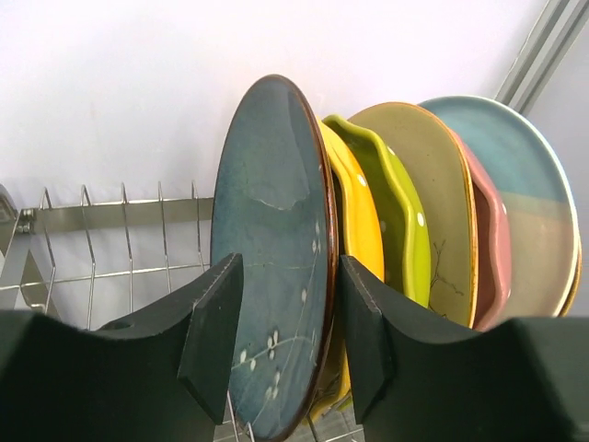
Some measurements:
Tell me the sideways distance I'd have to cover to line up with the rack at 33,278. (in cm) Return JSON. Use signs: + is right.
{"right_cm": -22.3}
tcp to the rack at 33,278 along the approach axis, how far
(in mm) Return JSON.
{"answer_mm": 75}
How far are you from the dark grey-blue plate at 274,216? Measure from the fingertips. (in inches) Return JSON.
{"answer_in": 2.9}
